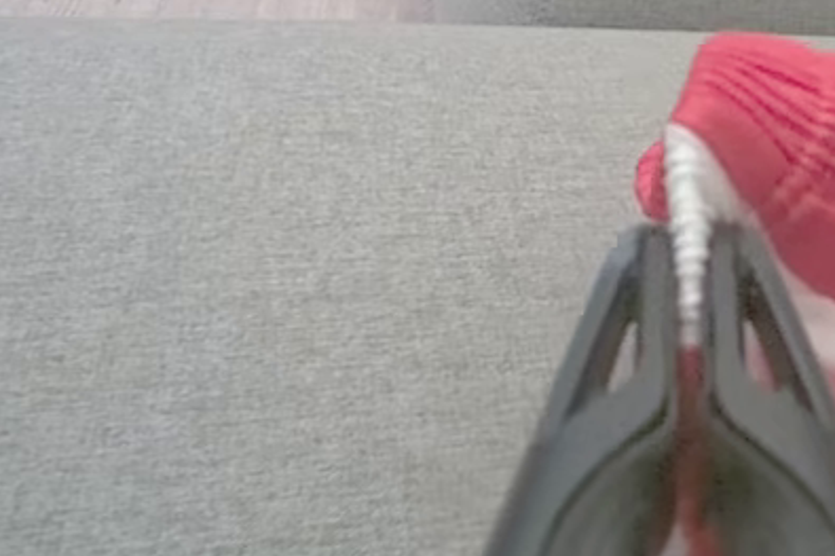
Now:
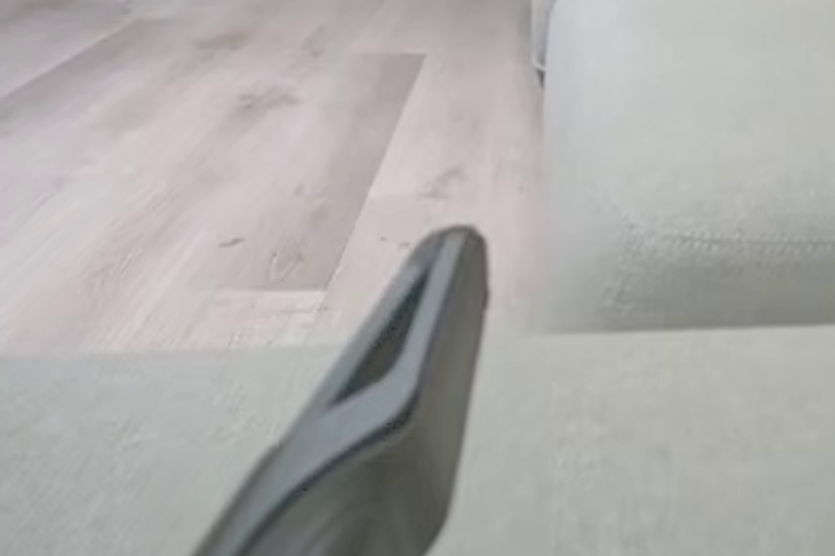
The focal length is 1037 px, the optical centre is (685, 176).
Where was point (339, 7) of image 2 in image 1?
out of view
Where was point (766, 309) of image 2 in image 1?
[709, 7]
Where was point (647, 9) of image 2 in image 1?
out of view
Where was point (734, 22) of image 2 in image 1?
out of view
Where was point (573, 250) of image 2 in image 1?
out of view
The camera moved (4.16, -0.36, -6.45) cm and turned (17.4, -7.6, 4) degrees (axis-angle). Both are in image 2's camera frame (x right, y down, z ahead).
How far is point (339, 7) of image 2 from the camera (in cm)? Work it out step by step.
Match in image 1: out of view, so can't triangulate
Estimated depth ≈ 278.4 cm
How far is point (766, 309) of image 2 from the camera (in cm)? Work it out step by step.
Match in image 1: (709, 7)
Lens distortion: small
Corrected for the turn = (709, 7) rotated by (-17.4, 7.6, -4) degrees = (848, 318)
Parallax in x = 848 - 766 = 82 px
Pixels from centre = 848 - 685 = 163 px
Depth = (focal length × move right - pixels from centre × move ahead) / parallax = (1037 × 4.16 - 163 × (-6.45)) / 82 = (4313.92 - (-1051.35)) / 82 = 5365.27 / 82 = 65.4 cm
